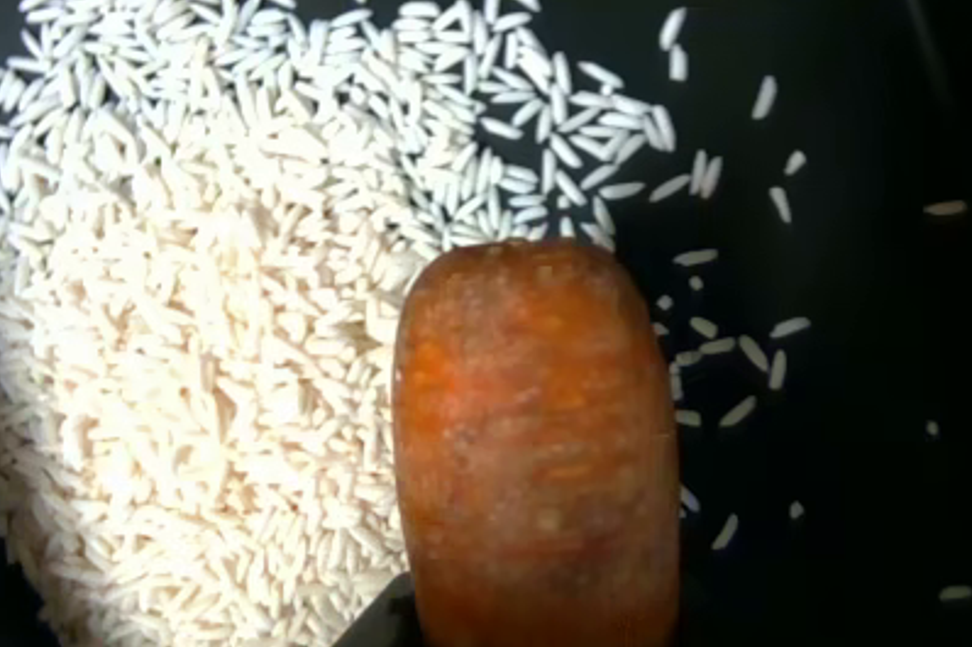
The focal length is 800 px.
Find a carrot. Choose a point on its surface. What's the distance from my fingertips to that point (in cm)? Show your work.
Where the fingertips would meet: at (530, 616), depth ≈ 9.5 cm
Carrot: at (536, 408), depth ≈ 7.7 cm
Forward = object depth − fingertip depth = 7.7 − 9.5 = -1.8 cm
Right of the fingertips ≈ 0.1 cm
Down from the fingertips ≈ -2.7 cm
Total distance = √(forward² + right² + down²) = √((-1.8)² + 0.1² + (-2.7)²) = 3.2 cm
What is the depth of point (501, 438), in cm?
7.7
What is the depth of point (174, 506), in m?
0.13
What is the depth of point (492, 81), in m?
0.12
